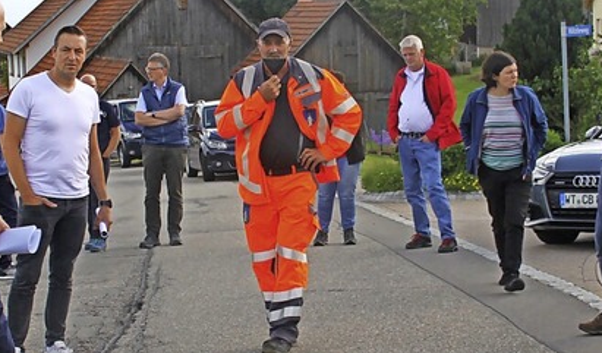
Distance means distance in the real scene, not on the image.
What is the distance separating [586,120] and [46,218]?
1991 cm

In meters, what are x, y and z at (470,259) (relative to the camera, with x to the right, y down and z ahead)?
(1.53, 0.75, 11.26)

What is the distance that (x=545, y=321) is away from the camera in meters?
8.20

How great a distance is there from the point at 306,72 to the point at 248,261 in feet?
14.6

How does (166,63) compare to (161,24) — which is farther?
(161,24)

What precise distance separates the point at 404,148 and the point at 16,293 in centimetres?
585

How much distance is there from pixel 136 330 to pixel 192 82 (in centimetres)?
4940

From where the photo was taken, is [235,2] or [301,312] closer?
[301,312]

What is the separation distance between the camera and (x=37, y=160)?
24.0 ft

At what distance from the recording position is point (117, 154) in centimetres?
3938

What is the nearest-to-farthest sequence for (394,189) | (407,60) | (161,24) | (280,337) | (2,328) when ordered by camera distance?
(2,328) < (280,337) < (407,60) < (394,189) < (161,24)

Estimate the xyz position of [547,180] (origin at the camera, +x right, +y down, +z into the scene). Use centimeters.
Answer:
(243, 4, 1234)

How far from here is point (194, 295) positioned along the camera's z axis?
32.9 ft

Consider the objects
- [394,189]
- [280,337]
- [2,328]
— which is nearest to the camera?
[2,328]

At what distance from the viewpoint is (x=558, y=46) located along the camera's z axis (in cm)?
3036

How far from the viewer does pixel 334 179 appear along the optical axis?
301 inches

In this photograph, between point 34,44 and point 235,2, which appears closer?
point 34,44

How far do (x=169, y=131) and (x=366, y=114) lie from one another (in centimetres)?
4201

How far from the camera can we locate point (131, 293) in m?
10.4

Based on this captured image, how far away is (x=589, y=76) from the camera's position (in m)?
26.0

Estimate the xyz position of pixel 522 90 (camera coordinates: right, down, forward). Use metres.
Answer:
(1.75, -0.68, 9.91)

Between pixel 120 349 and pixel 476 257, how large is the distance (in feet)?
14.7

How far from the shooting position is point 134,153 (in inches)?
1459
